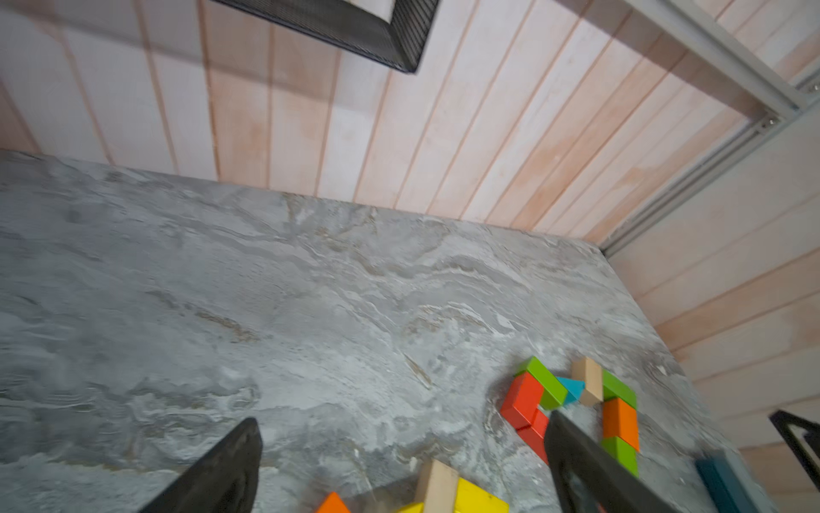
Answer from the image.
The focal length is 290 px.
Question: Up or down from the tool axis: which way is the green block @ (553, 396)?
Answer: down

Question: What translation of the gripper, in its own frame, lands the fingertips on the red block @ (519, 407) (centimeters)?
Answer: right 14.3 centimeters, down 21.9 centimeters, forward 17.6 centimeters

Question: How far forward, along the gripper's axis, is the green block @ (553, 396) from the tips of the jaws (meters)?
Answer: 0.201 meters

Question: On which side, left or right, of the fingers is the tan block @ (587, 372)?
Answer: right

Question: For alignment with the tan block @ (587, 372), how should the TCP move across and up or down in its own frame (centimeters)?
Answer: right 27.7 centimeters, down 24.3 centimeters

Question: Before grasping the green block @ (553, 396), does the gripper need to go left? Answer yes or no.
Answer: no

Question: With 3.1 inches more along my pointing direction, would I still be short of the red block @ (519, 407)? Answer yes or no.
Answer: yes

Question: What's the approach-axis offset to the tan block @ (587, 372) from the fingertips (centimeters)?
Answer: 24.9 centimeters

